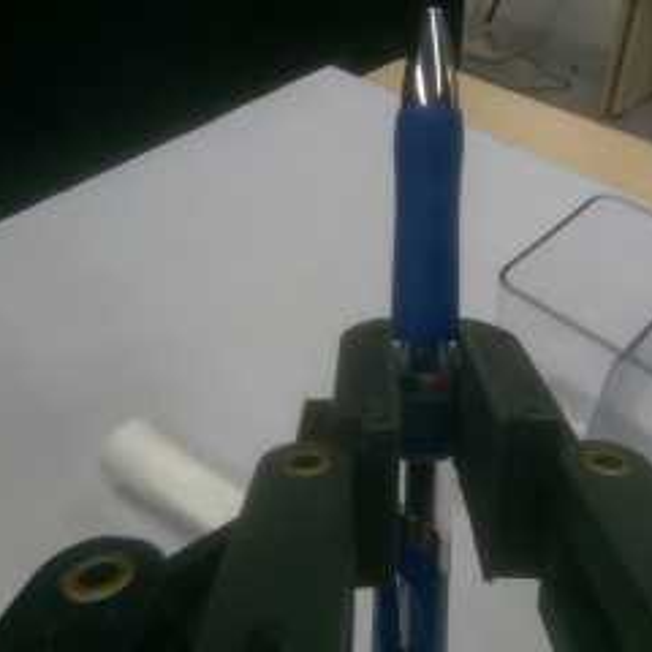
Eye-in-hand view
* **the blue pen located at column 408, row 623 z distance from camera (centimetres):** 8.8
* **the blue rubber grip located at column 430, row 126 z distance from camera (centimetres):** 8.2
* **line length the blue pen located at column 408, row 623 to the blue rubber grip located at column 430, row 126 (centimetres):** 7.2
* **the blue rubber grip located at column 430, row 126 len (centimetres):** 3.3
